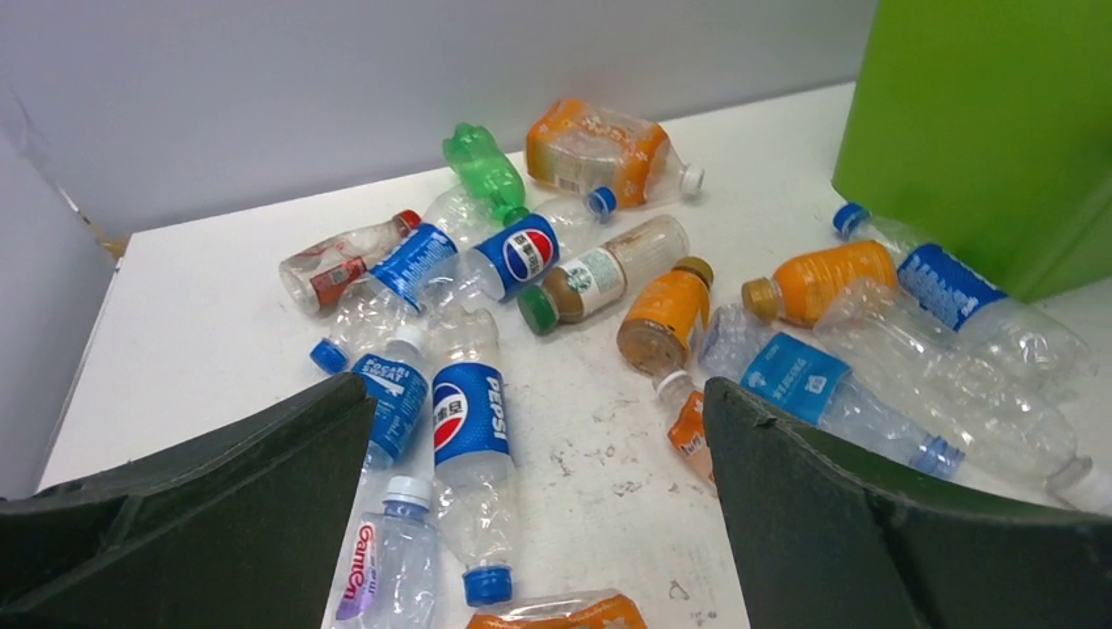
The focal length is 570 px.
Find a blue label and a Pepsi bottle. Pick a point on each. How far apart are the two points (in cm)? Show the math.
Blue label: pixel (951, 291), depth ≈ 45.5 cm
Pepsi bottle: pixel (476, 484), depth ≈ 39.4 cm
Difference across the image ≈ 40.0 cm
Depth difference = 45.5 - 39.4 = 6.1 cm
Distance = √(difference across the image² + depth difference²) = √(40.0² + 6.1²) = 40.5 cm
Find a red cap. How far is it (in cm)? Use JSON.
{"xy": [411, 219], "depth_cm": 59.5}
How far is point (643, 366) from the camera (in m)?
0.48
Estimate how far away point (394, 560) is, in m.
0.38
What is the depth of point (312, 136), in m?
0.66
